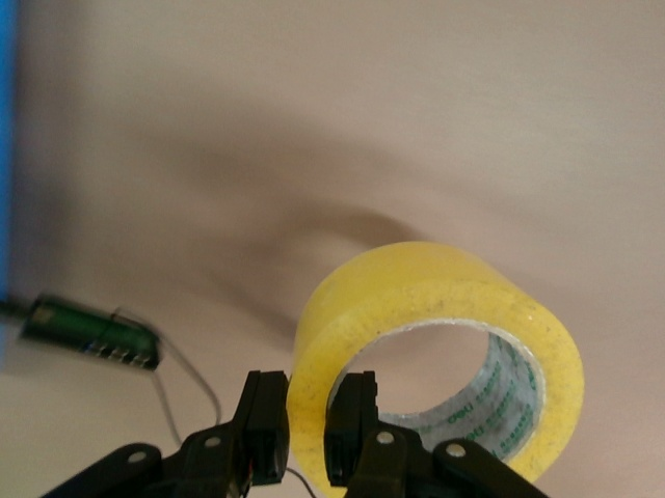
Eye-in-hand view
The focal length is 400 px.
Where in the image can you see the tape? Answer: x=437, y=342
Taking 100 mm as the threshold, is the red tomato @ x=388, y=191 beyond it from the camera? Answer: Not visible.
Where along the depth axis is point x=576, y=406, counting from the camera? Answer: Approx. 149 mm.
